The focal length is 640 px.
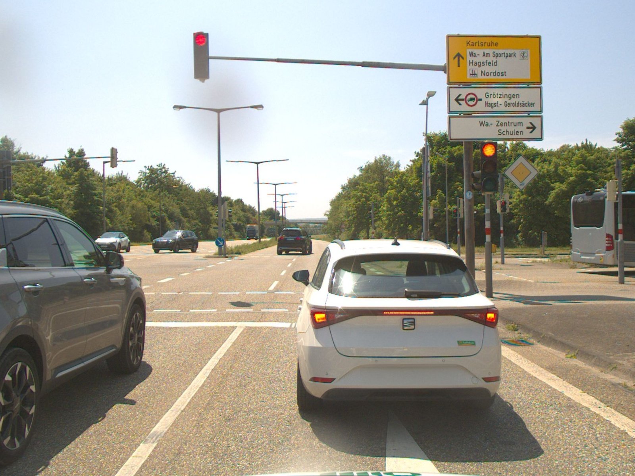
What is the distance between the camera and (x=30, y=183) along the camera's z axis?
63.9 m

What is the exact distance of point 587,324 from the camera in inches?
376

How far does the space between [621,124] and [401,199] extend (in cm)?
2129

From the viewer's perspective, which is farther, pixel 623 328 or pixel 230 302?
pixel 230 302

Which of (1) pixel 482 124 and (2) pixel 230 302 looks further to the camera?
(1) pixel 482 124

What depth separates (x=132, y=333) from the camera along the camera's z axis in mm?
7006

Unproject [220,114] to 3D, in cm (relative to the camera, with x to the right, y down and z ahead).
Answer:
(-616, -743, 4065)

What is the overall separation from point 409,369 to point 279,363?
3.19 metres

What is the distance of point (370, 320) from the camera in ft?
15.7

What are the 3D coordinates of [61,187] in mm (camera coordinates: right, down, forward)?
(-27529, -5201, 69773)

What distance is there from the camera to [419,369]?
15.8ft

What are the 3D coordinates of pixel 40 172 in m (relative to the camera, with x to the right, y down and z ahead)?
(-27.36, -6.16, 64.11)

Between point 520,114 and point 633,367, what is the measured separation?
11.3 metres

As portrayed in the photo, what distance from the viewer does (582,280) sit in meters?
19.7

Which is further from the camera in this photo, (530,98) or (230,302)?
(530,98)

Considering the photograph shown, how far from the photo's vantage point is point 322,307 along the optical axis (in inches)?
194

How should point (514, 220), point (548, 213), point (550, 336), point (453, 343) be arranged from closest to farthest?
point (453, 343), point (550, 336), point (548, 213), point (514, 220)

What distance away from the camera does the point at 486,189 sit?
1484 centimetres

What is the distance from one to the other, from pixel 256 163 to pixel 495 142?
186 feet

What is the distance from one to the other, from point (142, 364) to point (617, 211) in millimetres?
22651

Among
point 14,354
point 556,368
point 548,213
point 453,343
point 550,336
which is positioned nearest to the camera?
point 14,354

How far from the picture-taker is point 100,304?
5.87 meters

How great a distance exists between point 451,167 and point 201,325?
51.9 meters
